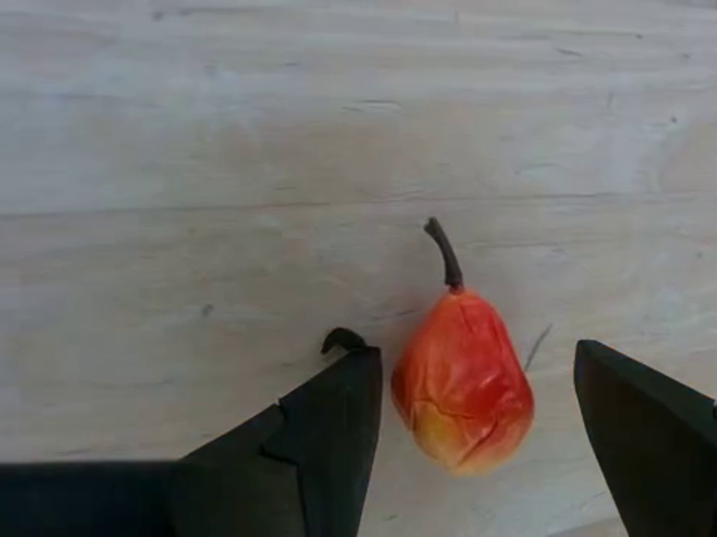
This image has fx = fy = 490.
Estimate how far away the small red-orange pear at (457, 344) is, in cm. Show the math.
True size ≈ 2.6 cm
Endpoints: (392, 383), (501, 319)
Size in the image = √((501 − 392)² + (383 − 319)²) = 126 px
Depth = focal length × true size / size in the image = 490 × 2.6 / 126 = 10.1 cm
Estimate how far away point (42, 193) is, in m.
0.083
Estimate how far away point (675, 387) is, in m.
0.080
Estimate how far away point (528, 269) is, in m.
0.117
